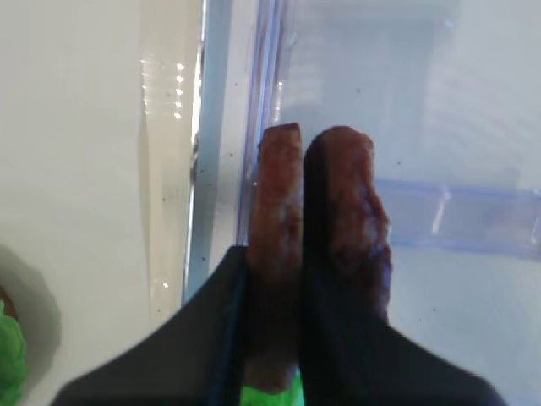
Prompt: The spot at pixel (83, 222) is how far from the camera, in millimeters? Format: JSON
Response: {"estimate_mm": 196}

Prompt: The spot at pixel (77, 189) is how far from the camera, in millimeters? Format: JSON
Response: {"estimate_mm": 191}

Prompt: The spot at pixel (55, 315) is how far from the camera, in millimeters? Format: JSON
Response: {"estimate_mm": 209}

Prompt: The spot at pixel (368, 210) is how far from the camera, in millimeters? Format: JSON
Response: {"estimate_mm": 109}

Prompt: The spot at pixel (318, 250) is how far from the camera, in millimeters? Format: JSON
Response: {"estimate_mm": 114}

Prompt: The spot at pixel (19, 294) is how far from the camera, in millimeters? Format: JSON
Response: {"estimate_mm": 204}

